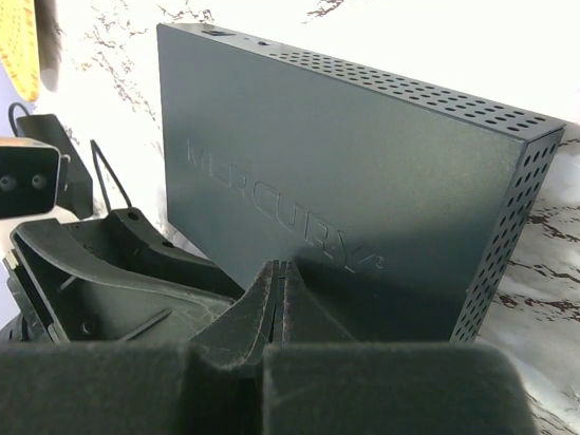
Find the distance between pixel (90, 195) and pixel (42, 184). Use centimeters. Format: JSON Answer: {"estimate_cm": 18}
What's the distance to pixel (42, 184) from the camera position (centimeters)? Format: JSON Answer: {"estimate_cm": 25}
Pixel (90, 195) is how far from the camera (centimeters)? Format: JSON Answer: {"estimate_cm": 42}
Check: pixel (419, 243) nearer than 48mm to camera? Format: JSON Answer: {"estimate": false}
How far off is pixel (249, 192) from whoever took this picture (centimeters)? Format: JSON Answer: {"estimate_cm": 16}
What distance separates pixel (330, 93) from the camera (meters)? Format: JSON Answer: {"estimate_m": 0.11}
